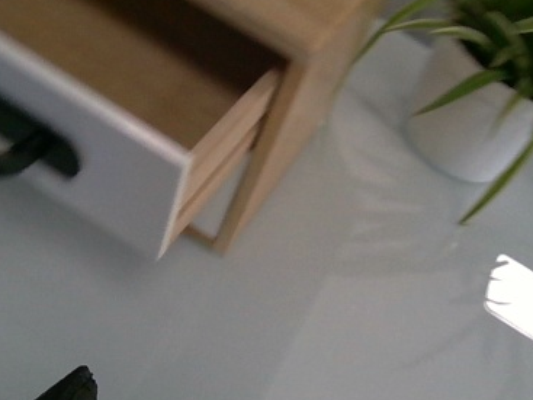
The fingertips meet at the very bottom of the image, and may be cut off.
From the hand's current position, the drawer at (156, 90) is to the left.
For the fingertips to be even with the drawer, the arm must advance 0.305 m.
